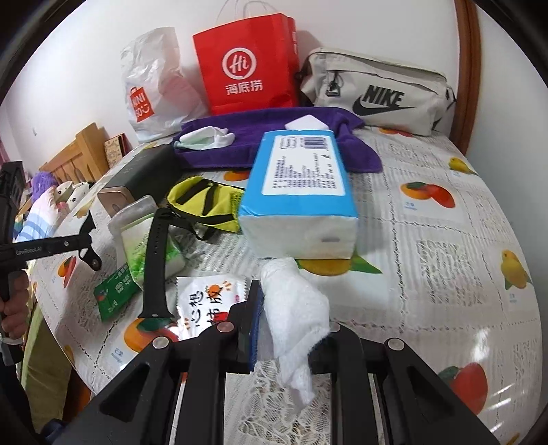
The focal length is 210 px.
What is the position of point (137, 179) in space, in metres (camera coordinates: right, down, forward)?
(-0.183, -0.069, 0.223)

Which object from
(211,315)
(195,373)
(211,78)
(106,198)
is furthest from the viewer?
(211,78)

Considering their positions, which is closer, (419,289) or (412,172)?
(419,289)

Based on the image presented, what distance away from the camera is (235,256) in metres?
0.194

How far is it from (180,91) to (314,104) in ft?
1.138

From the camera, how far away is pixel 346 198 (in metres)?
0.150

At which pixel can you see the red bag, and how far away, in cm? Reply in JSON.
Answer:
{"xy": [247, 65], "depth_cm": 36.7}

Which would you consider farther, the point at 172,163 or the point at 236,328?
the point at 172,163

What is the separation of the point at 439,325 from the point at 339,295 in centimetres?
9.3

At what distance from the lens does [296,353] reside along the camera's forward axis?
7.1cm

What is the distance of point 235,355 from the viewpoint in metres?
0.065

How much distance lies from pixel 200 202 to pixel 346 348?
208mm

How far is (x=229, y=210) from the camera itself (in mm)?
206

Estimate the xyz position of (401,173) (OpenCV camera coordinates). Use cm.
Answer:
(18.0, -8.8, 26.4)

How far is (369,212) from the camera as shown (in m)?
0.216

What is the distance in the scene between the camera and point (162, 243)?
0.177 meters

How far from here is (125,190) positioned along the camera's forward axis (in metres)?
0.207

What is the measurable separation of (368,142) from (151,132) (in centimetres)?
56.5
